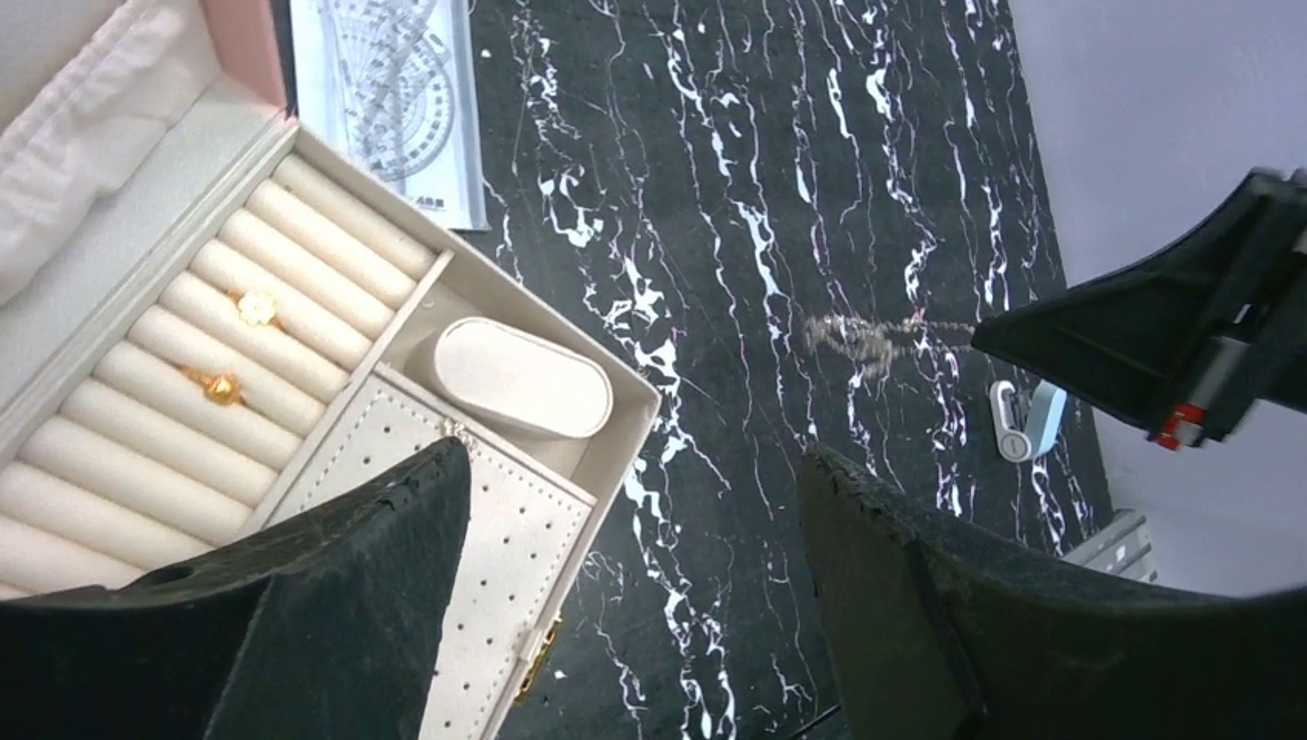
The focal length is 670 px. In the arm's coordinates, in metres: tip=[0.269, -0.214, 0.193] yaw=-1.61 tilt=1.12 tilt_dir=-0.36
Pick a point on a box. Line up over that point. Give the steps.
Box: at (107, 312)
Going straight down, the gripper lands at: (417, 464)
Error right in the image ≈ -0.109 m
Error up in the image ≈ 0.041 m
Image right, in the arm's axes = (cos(yaw), sin(yaw)) = (cos(-1.61), sin(-1.61)) = (-0.039, -0.999)
Image up, in the arm's axes = (-sin(yaw), cos(yaw)) = (0.999, -0.039)
Move = error right × image right + error up × image up = -0.109 × (-0.039, -0.999) + 0.041 × (0.999, -0.039) = (0.045, 0.107) m
Target = tip + move = (0.269, -0.214) + (0.045, 0.107) = (0.314, -0.107) m
Distance to move = √(0.045² + 0.107²) = 0.116 m
Lined up before moving (within 0.02 m)? 0.116 ≥ 0.02, so no
